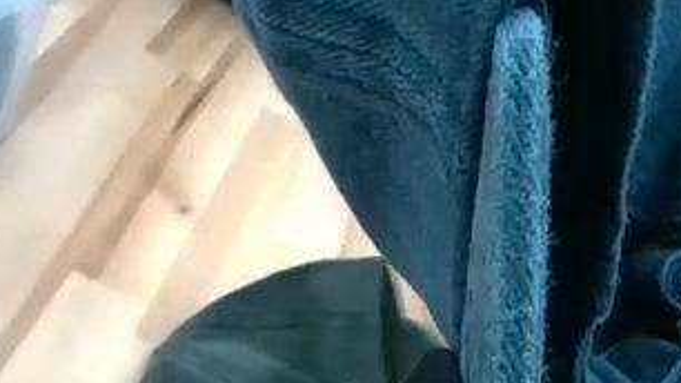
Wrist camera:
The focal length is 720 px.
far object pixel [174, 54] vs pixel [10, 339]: pixel [174, 54]
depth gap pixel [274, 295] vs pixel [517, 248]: 33.7 centimetres
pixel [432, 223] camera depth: 10.0 centimetres
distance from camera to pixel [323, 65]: 10.7 centimetres
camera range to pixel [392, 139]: 10.3 centimetres
